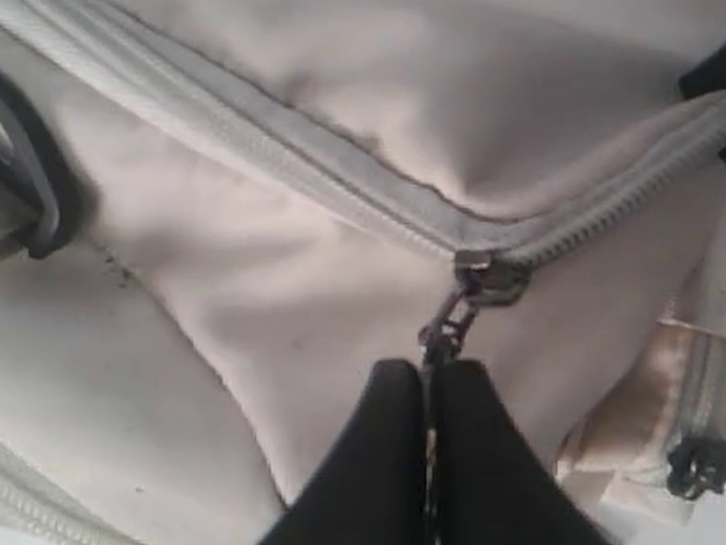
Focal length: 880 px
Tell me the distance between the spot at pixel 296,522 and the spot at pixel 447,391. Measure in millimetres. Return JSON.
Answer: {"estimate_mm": 30}
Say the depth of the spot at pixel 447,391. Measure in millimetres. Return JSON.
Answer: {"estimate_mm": 106}
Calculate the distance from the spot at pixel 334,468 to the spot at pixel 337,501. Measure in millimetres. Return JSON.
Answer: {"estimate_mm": 6}
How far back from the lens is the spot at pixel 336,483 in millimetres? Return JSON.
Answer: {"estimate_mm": 88}
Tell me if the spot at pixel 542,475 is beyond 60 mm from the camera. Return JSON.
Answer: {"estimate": true}
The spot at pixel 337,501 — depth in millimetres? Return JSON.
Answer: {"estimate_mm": 85}
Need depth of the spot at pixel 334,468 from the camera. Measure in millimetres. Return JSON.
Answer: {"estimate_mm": 91}
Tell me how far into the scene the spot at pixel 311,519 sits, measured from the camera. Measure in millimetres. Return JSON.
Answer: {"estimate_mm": 82}
